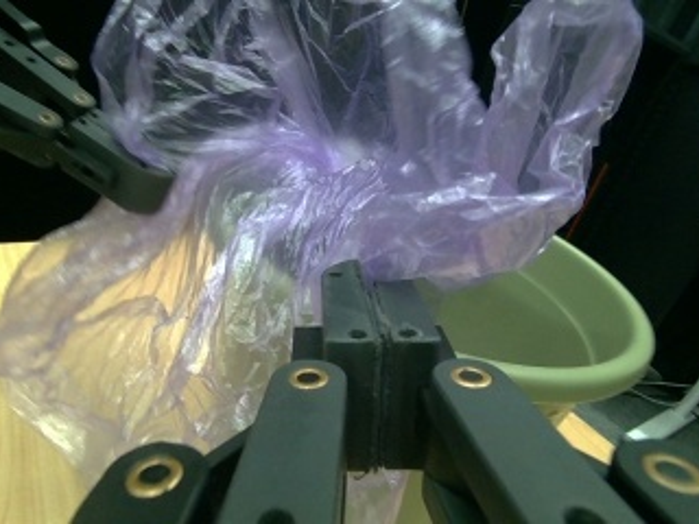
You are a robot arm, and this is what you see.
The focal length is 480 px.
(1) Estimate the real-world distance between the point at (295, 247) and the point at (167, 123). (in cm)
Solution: 7.5 cm.
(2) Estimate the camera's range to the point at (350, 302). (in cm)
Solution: 9.6 cm.
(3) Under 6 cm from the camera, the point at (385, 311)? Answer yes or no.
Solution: No.
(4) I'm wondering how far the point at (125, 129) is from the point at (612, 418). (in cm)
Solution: 186.2 cm.
